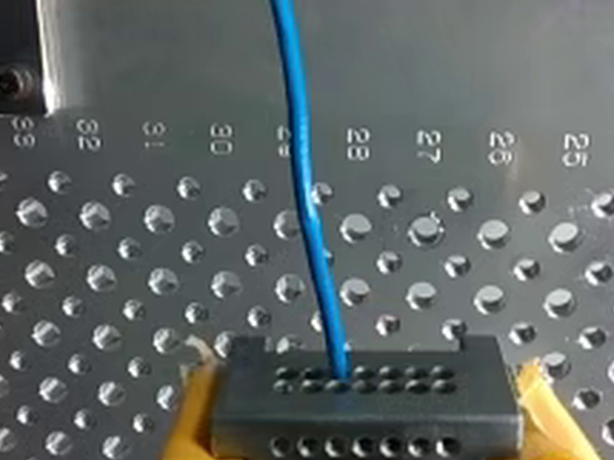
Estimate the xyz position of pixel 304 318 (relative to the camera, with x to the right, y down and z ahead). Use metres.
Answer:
(-0.001, 0.027, 0.262)

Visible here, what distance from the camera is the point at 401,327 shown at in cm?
25.7

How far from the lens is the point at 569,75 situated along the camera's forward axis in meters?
0.229

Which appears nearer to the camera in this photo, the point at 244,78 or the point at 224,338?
the point at 244,78

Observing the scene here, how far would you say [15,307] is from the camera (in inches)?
11.13

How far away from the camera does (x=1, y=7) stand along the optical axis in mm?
248

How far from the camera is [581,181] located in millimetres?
236

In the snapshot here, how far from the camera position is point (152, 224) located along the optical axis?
0.263 m

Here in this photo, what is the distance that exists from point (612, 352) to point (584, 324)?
12 millimetres

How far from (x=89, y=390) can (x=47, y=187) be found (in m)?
0.068

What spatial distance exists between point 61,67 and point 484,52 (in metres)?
0.120

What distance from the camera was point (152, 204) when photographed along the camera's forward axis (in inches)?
10.29

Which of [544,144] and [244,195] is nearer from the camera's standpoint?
[544,144]

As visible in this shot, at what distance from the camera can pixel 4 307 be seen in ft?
0.921

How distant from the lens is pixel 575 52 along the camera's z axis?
227 mm

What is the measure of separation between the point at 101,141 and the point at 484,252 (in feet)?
0.384

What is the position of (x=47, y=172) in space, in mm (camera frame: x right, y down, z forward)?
(-78, -17, 265)

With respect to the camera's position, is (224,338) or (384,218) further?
(224,338)

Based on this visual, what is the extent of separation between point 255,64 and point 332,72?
0.072 ft

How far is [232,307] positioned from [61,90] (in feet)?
0.265

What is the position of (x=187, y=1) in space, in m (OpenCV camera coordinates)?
(-0.033, -0.063, 0.242)
